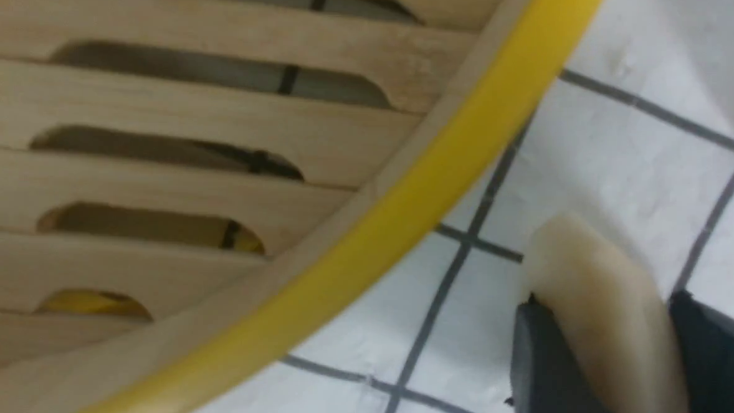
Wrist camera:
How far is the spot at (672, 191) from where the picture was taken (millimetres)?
125 millimetres
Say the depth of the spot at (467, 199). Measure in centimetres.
12.6 centimetres
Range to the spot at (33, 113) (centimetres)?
9.6 centimetres
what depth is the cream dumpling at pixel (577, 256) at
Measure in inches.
4.5 inches
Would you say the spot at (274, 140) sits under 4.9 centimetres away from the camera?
nope
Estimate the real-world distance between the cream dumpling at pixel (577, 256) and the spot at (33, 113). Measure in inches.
4.1 inches
